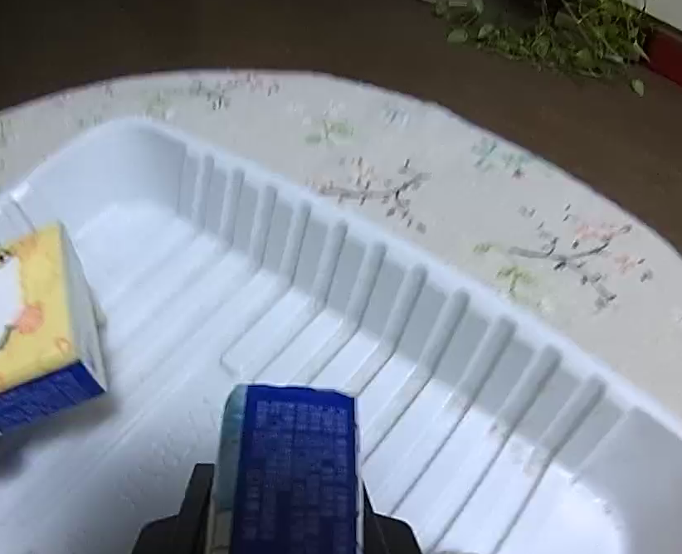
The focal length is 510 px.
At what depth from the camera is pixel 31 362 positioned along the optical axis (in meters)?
0.106

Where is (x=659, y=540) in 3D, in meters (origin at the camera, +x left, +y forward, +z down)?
(-0.097, 0.113, 0.071)

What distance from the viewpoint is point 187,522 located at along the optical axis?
0.081m

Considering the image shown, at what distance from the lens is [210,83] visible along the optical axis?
0.878 feet

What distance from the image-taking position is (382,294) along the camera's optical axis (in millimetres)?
158

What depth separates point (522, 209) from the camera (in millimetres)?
206

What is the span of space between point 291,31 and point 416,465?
1431 millimetres

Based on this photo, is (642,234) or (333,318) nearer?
(333,318)

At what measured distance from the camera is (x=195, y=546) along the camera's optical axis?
0.077 metres

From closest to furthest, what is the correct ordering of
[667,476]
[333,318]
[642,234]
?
[667,476], [333,318], [642,234]

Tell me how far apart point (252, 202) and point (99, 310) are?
0.069 metres

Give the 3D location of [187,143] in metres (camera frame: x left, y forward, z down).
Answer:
(0.058, 0.187, -0.053)

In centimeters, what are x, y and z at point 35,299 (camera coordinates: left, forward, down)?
(8.0, 11.7, 0.4)

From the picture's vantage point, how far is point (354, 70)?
3.893ft

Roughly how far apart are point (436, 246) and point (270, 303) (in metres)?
0.067

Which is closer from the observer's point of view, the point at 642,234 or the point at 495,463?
the point at 495,463

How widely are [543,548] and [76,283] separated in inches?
6.16

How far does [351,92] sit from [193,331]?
158 millimetres

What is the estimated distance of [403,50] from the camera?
1.259 metres

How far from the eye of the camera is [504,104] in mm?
1104

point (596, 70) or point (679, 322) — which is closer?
point (679, 322)

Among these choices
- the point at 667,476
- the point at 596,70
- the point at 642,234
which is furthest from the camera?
the point at 596,70
